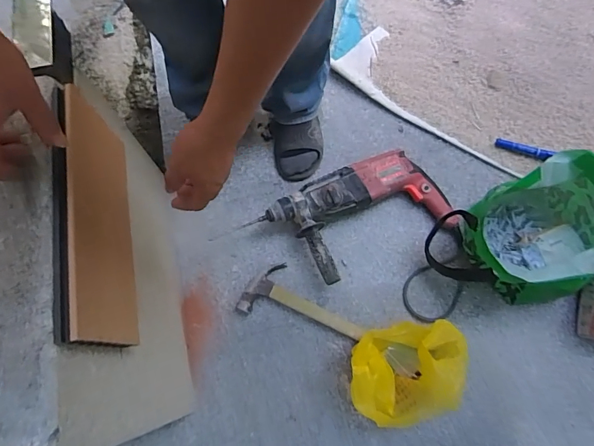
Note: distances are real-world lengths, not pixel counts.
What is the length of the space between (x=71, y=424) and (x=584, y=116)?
120.9cm

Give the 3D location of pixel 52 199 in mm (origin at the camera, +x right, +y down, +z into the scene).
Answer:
(-266, -26, 440)

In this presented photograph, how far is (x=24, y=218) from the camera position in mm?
434

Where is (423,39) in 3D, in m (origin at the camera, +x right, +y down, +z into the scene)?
(0.340, -0.493, 1.087)

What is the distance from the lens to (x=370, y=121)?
101.1 centimetres

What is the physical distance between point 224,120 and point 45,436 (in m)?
0.338

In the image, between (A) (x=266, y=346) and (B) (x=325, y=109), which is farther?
(B) (x=325, y=109)

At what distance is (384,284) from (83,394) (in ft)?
2.037

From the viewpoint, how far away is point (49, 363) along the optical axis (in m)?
0.385

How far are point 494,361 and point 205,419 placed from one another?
597 millimetres

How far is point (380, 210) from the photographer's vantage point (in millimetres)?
933

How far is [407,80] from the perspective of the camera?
1.048 meters

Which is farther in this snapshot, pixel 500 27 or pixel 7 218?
pixel 500 27

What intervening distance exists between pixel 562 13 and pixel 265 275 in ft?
3.353

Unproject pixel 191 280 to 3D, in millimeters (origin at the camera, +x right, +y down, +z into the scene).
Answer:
(-233, 126, 889)

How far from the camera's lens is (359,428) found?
0.787 meters

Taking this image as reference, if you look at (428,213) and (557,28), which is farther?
(557,28)

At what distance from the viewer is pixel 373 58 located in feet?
3.517

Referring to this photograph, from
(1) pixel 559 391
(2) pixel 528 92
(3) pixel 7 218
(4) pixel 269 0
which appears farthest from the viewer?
(2) pixel 528 92

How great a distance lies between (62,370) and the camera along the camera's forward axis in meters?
0.393

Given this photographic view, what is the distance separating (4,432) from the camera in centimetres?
36.5

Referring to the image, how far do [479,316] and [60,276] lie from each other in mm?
780

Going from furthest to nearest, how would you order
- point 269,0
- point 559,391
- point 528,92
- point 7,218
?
point 528,92, point 559,391, point 7,218, point 269,0
